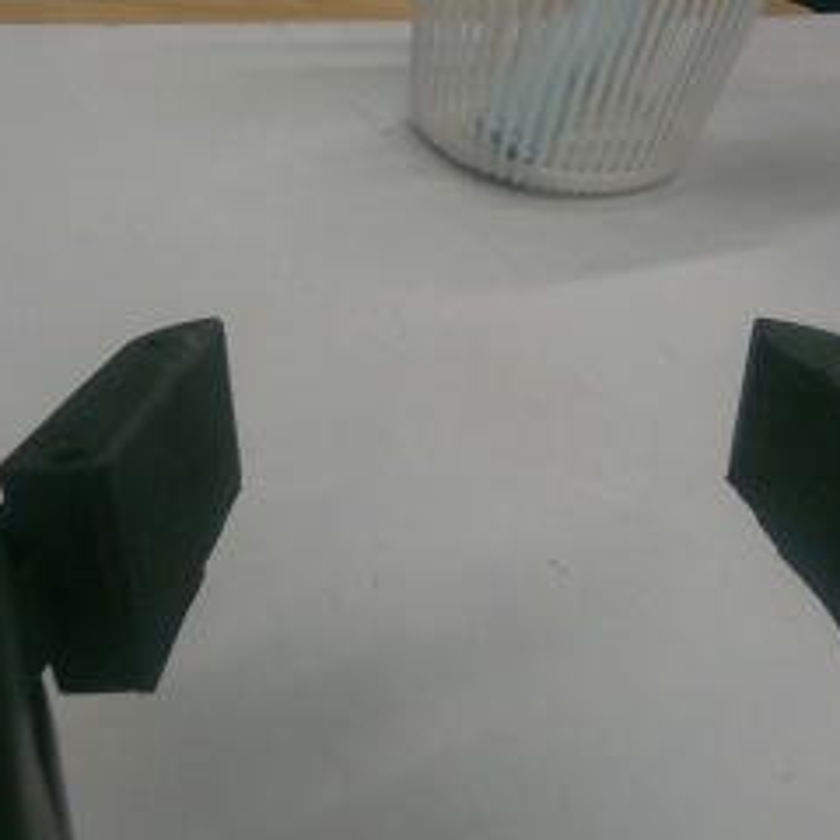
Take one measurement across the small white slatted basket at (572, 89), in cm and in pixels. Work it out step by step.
Real size ≈ 12.1 cm
Edges: (411, 98), (715, 98)
Size in the image = 715 - 411 = 304 px
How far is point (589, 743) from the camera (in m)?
0.147
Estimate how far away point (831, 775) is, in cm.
15.2
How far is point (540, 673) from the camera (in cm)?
15.6
